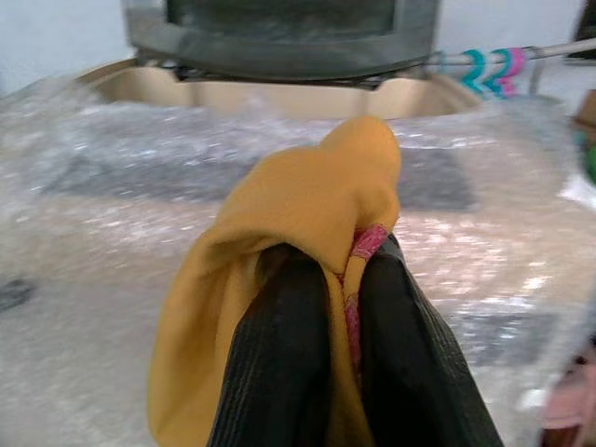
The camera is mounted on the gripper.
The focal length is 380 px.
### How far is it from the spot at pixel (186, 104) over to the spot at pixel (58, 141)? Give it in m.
Around 0.324 meters

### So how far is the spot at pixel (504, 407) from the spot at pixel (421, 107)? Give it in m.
Around 0.387 meters

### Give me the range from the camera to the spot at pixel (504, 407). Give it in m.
Around 0.270 meters

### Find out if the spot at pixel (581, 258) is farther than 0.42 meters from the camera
No

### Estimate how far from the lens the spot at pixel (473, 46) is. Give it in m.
Around 0.611 meters

